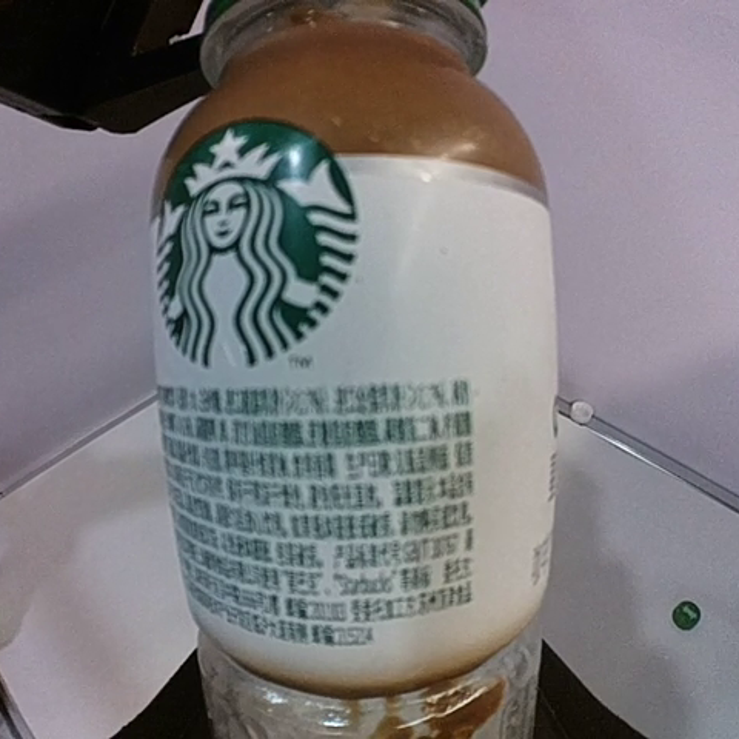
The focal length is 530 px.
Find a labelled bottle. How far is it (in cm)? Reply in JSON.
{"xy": [353, 265], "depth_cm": 4.5}
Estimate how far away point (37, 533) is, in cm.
50.4
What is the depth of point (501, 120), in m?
0.053
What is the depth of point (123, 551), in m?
0.498
